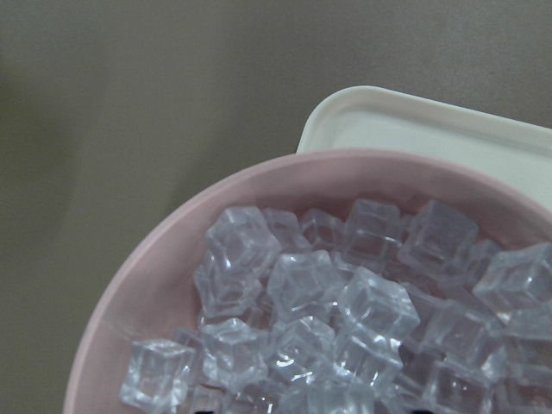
<question>Range to the surface at (460, 341)?</question>
<answer>6.2 inches</answer>
<question>What depth would a depth sensor at the camera report for the surface at (191, 358)?</question>
<answer>6.8 inches</answer>
<question>Depth estimate for the surface at (380, 275), please.</question>
<answer>6.8 inches</answer>
<question>Distance between the surface at (191, 358) and the surface at (380, 275) please</question>
<answer>3.5 inches</answer>
<question>Is the surface at (65, 304) in excess of 21 inches from the lens?</question>
<answer>No</answer>
